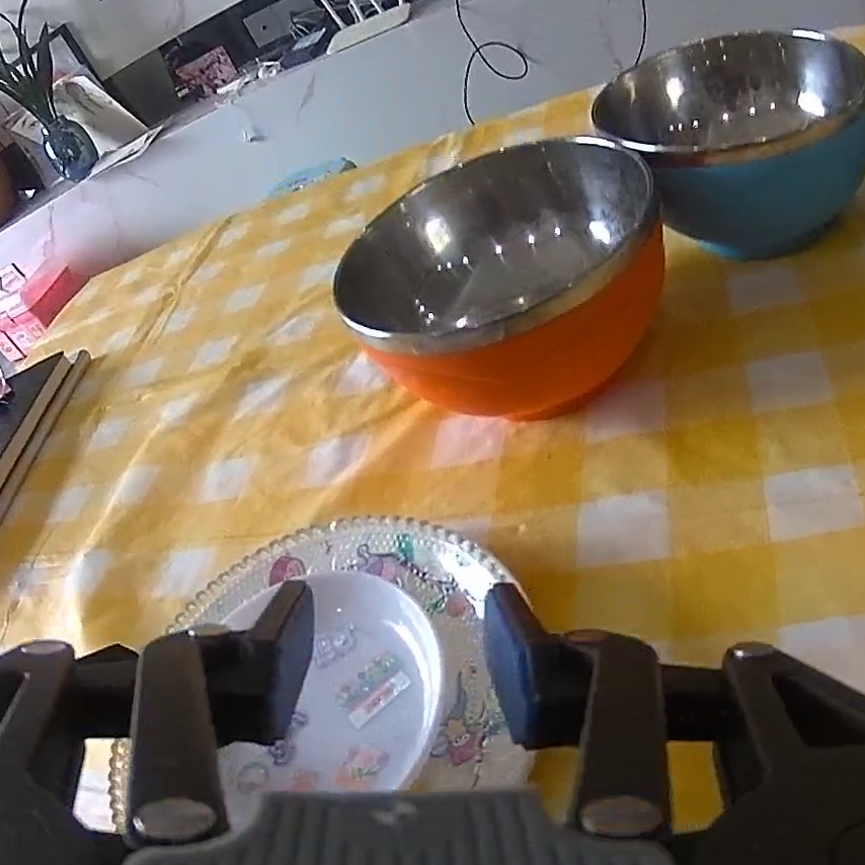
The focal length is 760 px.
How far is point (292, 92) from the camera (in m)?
1.51
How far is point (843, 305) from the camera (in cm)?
25.0
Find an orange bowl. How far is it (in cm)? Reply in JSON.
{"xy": [504, 285], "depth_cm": 28.9}
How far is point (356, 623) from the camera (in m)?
0.23
